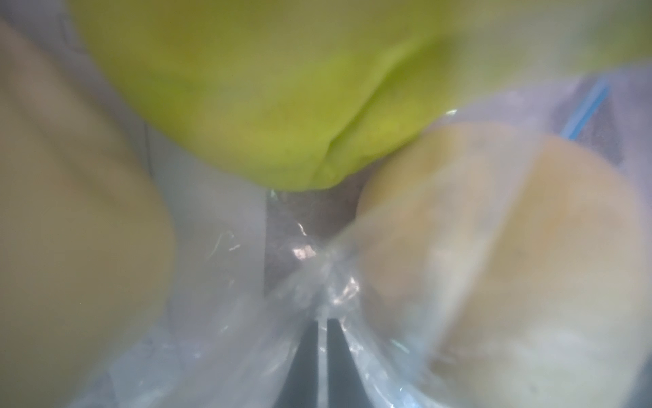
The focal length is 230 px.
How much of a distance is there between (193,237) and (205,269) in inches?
0.47

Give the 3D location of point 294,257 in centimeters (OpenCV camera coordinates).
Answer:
(-1.2, 2.2, 9.3)

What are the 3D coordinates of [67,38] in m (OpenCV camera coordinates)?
(-0.060, -0.035, 0.054)

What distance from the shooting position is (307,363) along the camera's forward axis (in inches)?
2.77

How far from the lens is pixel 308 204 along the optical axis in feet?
0.291

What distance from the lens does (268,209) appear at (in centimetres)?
8.3

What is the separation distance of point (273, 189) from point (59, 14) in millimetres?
64

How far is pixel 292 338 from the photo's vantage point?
0.325 ft

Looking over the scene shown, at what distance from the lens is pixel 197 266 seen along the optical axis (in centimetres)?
7.8

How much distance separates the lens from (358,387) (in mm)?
62

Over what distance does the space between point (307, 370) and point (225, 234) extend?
0.156ft

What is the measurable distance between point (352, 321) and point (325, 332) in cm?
1.3

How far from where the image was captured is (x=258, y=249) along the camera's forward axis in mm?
85

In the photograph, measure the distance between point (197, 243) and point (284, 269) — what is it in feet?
0.110

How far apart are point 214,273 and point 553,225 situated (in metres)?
0.099

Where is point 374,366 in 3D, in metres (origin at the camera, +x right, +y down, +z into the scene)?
(0.023, 0.071, 0.104)

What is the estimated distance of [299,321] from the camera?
0.326ft

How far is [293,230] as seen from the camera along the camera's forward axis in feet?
0.293
